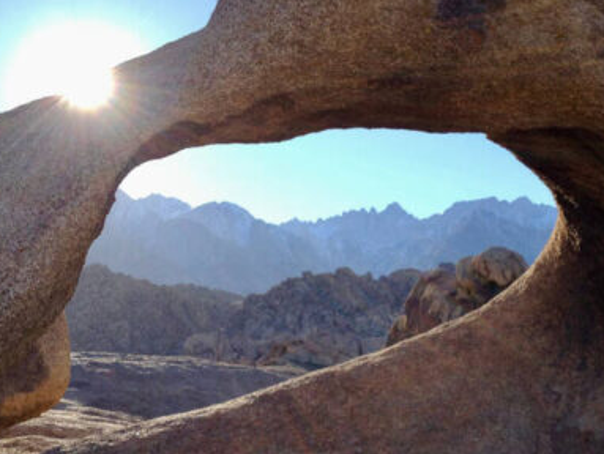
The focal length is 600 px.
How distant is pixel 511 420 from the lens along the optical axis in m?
4.25

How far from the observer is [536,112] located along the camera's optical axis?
142 inches

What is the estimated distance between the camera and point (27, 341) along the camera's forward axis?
3198mm

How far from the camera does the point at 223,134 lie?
12.0 ft

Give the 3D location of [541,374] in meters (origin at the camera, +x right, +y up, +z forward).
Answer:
(1.85, -1.14, 4.51)

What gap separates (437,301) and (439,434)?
827cm

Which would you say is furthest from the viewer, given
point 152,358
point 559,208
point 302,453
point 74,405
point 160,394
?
point 152,358

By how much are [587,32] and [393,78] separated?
1.10 metres

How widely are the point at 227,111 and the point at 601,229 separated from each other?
3007 millimetres

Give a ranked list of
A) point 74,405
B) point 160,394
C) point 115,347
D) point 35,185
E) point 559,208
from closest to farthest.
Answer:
point 35,185, point 559,208, point 74,405, point 160,394, point 115,347

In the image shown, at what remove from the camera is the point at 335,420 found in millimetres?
4299

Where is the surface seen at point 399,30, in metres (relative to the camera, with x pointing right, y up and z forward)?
(0.53, 1.06, 3.22)

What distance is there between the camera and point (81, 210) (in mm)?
3083

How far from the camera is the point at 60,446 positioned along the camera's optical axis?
4231mm

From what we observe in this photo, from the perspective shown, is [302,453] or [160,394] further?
[160,394]

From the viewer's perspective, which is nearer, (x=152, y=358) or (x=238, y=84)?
(x=238, y=84)

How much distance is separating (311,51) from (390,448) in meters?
2.65

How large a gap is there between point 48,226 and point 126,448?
1.78 m

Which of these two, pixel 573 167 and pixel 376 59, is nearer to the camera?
pixel 376 59

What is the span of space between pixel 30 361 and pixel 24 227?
2.36m

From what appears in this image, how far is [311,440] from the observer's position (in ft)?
13.5

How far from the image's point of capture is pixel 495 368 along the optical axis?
4.60 meters

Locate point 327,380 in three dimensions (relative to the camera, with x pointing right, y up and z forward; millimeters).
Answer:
(200, -1187, 4644)
